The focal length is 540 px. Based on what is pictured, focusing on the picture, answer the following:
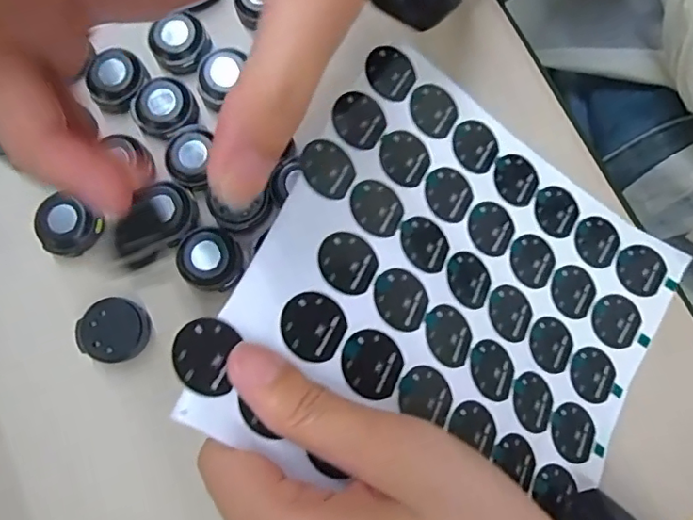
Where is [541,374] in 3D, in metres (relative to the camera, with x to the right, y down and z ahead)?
(0.084, 0.049, 0.234)

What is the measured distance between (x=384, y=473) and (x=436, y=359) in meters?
0.064

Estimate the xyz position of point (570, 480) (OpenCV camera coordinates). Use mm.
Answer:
(92, 91, 224)

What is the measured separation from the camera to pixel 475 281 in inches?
9.04

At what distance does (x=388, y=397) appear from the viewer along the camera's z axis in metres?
0.191

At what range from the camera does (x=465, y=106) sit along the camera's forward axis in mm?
246

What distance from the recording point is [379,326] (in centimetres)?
19.9

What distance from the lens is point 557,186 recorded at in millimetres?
257

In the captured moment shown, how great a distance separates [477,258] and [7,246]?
229 millimetres

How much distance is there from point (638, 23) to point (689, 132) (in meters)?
0.078

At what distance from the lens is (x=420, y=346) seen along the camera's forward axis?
20.5 centimetres

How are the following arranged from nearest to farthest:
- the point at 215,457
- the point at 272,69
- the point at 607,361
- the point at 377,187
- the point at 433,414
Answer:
1. the point at 272,69
2. the point at 215,457
3. the point at 433,414
4. the point at 377,187
5. the point at 607,361

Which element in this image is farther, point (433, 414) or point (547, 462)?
point (547, 462)

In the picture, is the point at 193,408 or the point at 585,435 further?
the point at 585,435

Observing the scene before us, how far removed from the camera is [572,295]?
24.9 cm

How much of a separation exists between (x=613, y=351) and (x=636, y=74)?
177mm

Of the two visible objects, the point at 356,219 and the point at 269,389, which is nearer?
the point at 269,389

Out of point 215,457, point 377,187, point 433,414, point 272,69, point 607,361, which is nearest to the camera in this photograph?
point 272,69

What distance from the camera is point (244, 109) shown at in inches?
5.23

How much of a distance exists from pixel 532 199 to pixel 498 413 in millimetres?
100

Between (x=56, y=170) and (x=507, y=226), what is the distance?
182 mm

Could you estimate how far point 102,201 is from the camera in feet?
0.435

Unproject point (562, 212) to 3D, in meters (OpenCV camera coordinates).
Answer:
(0.102, -0.022, 0.255)
